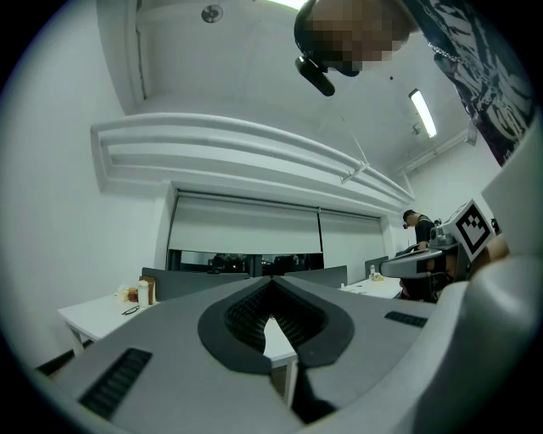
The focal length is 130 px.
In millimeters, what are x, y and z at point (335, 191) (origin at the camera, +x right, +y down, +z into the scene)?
(902, -341, 1650)

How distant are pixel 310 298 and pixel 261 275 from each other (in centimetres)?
132.3

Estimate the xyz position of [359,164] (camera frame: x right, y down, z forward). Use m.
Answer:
(0.945, -0.561, 1.151)

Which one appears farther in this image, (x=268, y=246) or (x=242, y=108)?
(x=242, y=108)

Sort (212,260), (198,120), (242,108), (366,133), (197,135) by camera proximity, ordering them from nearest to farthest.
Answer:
(198,120) → (197,135) → (212,260) → (242,108) → (366,133)

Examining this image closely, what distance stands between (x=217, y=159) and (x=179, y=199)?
58.6cm

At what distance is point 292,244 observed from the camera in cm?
145.0

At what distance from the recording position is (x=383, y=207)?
6.998 feet

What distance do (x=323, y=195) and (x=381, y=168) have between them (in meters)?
2.480

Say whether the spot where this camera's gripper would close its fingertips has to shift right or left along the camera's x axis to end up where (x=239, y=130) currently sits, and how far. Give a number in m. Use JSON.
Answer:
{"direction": "left", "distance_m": 0.233}

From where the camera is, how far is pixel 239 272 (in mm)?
1304

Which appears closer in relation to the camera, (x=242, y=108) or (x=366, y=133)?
(x=242, y=108)

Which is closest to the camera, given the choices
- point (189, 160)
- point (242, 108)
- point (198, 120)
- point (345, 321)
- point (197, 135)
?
point (345, 321)

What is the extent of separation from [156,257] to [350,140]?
333.9cm

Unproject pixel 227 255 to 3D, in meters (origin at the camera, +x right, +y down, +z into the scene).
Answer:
(-0.462, 0.425, 1.318)

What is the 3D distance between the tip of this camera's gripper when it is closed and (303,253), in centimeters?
145.9

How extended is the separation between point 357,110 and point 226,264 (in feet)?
9.816

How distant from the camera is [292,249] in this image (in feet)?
4.693

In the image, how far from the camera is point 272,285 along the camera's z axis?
0.100 metres

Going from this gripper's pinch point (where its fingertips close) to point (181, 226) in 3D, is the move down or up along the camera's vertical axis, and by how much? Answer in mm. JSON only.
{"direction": "down", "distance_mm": 48}

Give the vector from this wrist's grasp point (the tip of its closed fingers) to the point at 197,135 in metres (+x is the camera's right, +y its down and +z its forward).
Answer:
(-0.597, -0.710, 0.738)

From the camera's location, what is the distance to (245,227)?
133.2cm

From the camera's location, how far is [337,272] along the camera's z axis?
121.3cm

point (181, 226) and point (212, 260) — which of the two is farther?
point (212, 260)

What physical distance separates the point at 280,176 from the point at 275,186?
0.425 ft

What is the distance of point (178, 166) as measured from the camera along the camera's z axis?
107.1 centimetres

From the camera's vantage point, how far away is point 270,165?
1276 mm
